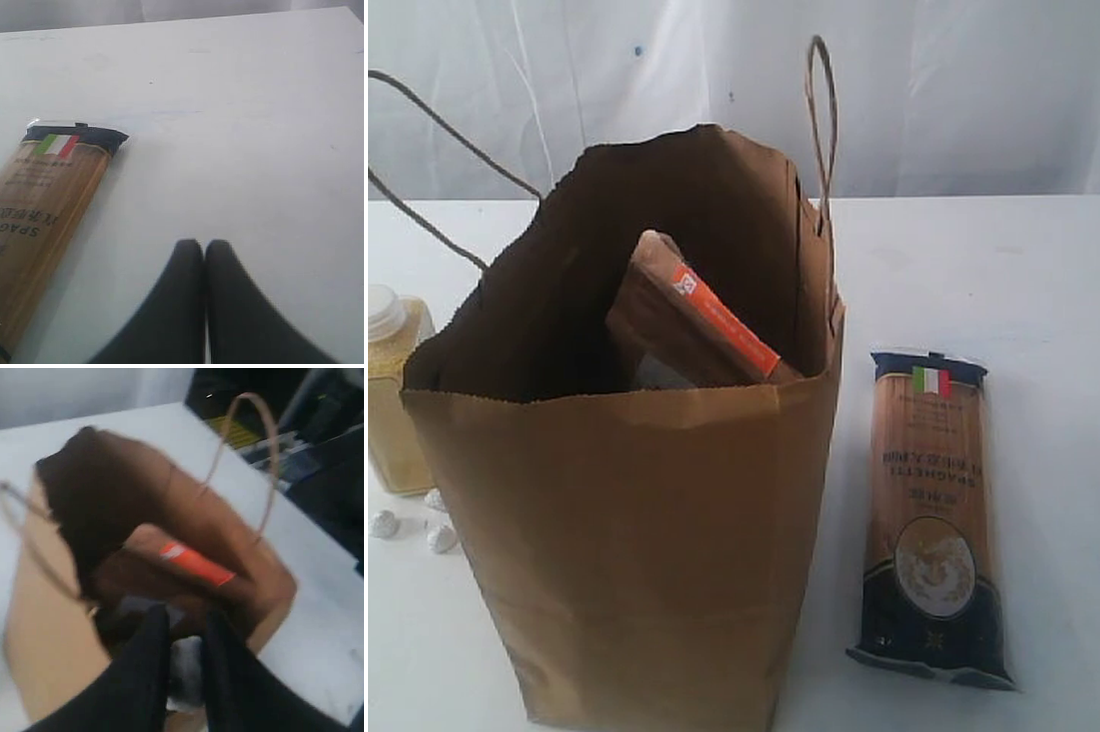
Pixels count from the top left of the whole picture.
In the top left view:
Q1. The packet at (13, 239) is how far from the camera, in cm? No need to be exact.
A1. About 34 cm.

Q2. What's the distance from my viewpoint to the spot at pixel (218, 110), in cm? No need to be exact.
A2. About 51 cm.

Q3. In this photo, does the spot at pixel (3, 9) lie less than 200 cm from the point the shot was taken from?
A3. Yes.

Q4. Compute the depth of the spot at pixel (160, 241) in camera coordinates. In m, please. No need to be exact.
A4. About 0.37 m.

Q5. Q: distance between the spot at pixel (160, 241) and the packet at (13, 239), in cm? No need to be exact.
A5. About 10 cm.

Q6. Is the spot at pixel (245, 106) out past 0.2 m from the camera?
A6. Yes.

